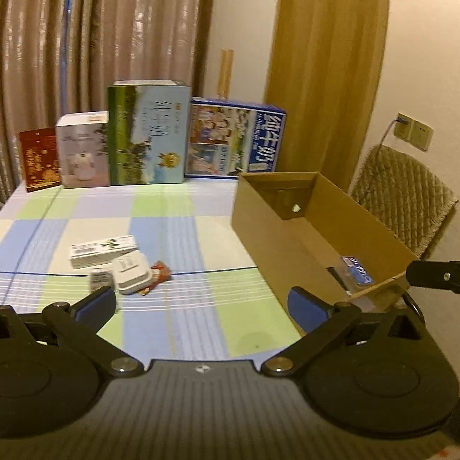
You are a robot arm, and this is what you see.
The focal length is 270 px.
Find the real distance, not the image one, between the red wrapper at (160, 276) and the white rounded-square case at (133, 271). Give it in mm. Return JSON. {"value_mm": 49}
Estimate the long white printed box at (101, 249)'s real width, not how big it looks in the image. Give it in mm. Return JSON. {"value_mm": 44}
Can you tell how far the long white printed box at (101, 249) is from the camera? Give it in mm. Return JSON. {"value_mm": 447}
